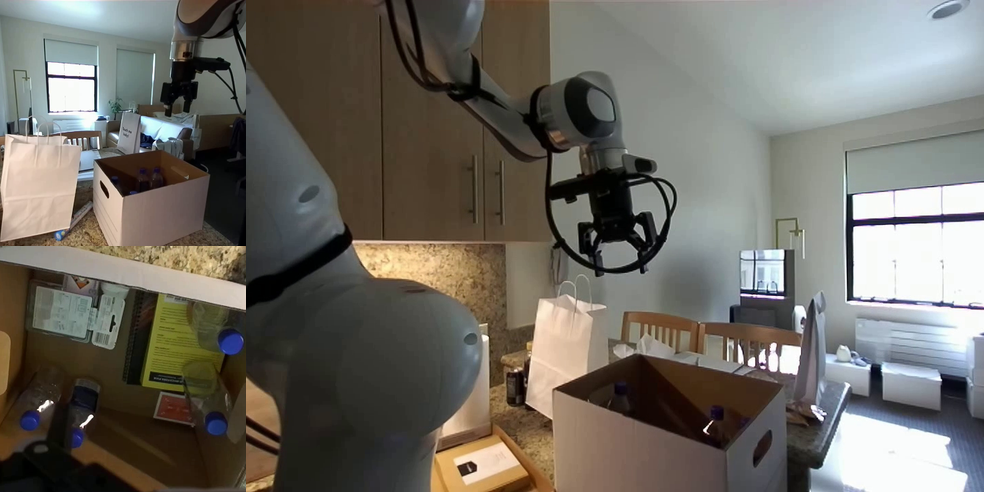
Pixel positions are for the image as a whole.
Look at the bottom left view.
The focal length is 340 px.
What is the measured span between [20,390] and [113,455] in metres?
0.238

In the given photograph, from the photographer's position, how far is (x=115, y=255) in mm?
611

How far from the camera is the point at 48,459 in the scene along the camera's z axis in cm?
10.7

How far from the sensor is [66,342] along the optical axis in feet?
2.205

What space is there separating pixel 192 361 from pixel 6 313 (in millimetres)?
340

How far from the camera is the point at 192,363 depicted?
0.643 meters

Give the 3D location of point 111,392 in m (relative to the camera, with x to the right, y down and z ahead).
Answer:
(-0.024, 0.050, 0.719)

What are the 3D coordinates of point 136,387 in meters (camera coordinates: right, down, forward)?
(0.027, 0.039, 0.712)

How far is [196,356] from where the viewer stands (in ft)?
2.103

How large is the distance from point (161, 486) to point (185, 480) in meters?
0.056

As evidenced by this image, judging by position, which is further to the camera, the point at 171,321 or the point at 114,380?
the point at 114,380

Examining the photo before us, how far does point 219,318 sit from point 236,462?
8.66 inches

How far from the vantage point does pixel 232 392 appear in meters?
0.595

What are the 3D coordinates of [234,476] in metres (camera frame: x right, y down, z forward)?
(0.168, 0.163, 0.520)

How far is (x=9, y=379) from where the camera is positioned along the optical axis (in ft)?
1.959

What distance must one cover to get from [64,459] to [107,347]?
0.551 m

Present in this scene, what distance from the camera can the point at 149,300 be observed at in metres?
0.631

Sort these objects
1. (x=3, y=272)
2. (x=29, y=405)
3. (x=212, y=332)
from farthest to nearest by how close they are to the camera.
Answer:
(x=29, y=405) → (x=212, y=332) → (x=3, y=272)

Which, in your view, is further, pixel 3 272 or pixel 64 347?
pixel 64 347

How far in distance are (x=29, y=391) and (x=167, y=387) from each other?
260 mm

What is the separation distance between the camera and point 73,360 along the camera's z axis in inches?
27.14

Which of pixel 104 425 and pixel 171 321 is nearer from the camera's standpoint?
pixel 171 321

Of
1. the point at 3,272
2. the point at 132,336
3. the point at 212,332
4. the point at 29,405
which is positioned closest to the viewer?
the point at 3,272
